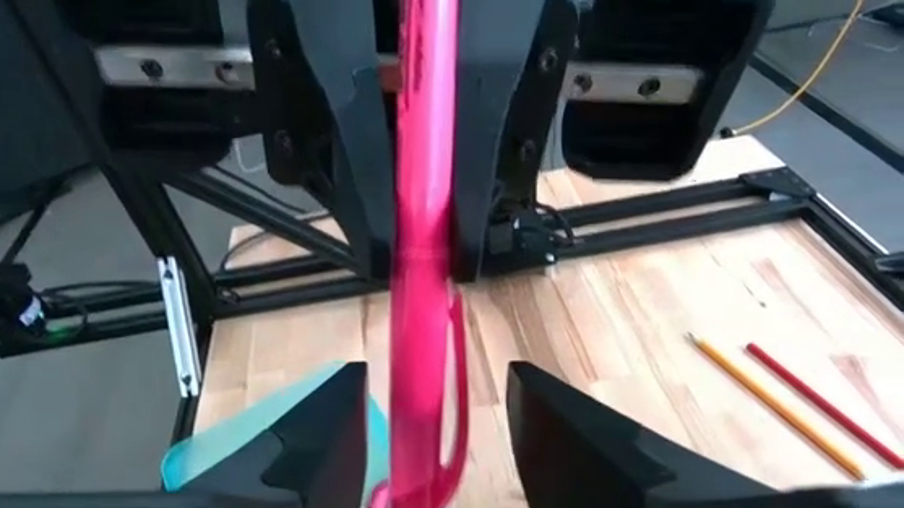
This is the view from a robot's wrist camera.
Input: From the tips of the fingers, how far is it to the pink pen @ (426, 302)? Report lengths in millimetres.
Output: approximately 18mm
